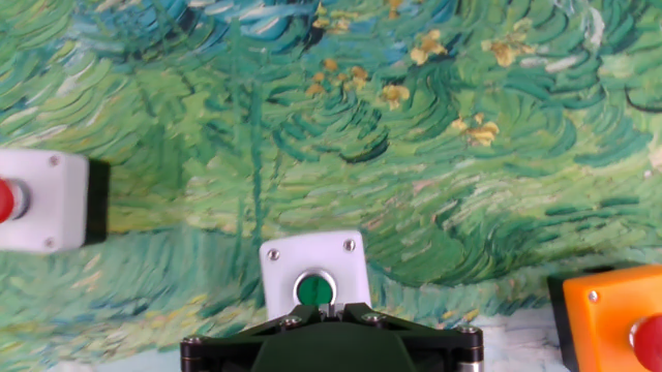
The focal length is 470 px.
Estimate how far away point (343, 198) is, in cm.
39.0
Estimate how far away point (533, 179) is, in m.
0.39
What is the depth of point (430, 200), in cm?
38.8
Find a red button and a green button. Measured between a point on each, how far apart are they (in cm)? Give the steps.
Red button: at (647, 340), depth ≈ 29.8 cm
Green button: at (313, 290), depth ≈ 30.5 cm
Difference across the image ≈ 21.5 cm
Depth difference = 30.5 - 29.8 = 0.7 cm
Straight-line distance = √(difference across the image² + depth difference²) = √(21.5² + 0.7²) = 21.5 cm
